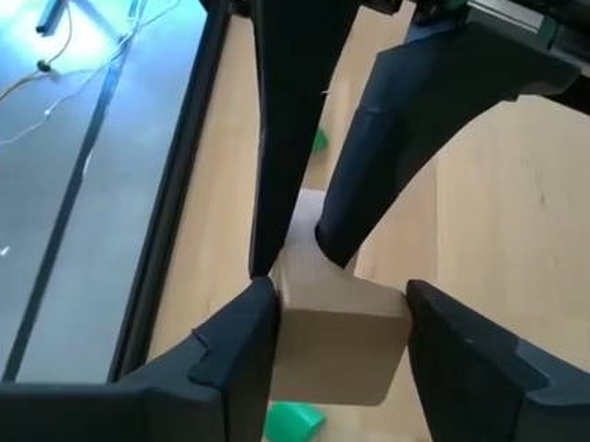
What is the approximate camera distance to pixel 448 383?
78 millimetres

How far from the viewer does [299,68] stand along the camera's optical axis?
0.101 metres

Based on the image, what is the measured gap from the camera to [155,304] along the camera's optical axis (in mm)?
407

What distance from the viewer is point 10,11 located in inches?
117.64

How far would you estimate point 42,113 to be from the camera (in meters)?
2.284

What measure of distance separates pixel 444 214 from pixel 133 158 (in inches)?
67.59

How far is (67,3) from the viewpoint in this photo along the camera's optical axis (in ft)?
8.948

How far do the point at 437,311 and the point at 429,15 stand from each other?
0.075m

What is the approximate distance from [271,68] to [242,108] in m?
0.395

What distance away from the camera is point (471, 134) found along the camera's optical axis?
0.367 meters

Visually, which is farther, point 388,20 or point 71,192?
point 71,192

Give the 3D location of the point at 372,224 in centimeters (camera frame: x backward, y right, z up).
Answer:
(-11.7, 2.0, -0.1)

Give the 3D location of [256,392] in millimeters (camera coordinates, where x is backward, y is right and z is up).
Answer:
(-78, -7, -30)

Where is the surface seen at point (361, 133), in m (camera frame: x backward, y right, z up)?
(-0.119, 0.018, 0.023)

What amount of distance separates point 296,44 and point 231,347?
2.62 inches

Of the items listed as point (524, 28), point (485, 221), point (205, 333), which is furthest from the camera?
point (485, 221)

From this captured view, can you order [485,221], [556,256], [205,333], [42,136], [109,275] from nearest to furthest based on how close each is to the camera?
[205,333]
[556,256]
[485,221]
[109,275]
[42,136]

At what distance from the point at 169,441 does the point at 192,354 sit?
2.7 cm

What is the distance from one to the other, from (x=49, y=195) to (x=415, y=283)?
84.92 inches

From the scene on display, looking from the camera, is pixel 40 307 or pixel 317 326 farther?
pixel 40 307

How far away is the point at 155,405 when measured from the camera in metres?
0.039

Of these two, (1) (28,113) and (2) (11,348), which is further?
(1) (28,113)

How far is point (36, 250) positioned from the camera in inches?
71.31
